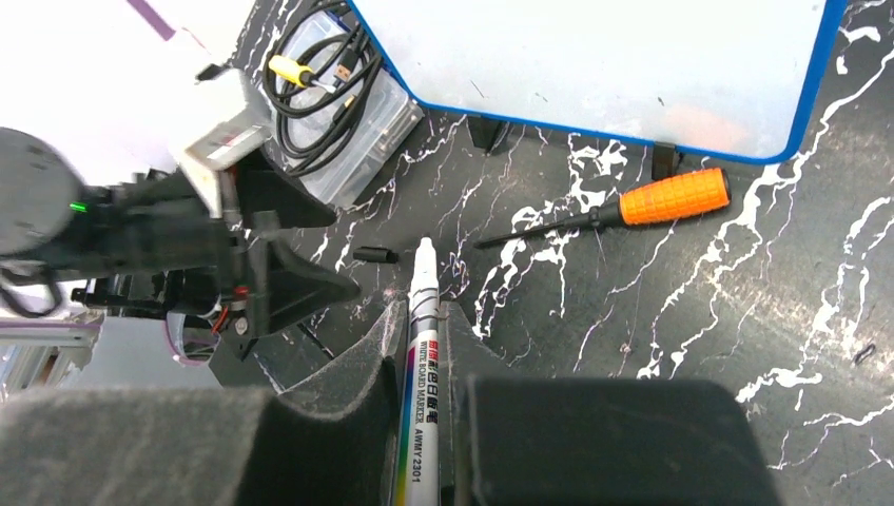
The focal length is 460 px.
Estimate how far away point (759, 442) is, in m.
0.256
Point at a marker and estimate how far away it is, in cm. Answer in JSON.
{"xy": [420, 419], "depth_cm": 9.1}
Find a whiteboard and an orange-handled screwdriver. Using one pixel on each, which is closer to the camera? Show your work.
Whiteboard: at (687, 73), depth ≈ 23.7 cm
Orange-handled screwdriver: at (684, 195), depth ≈ 28.0 cm
Comparison: 23.7 < 28.0
Answer: whiteboard
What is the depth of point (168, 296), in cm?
48.0
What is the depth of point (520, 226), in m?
0.365
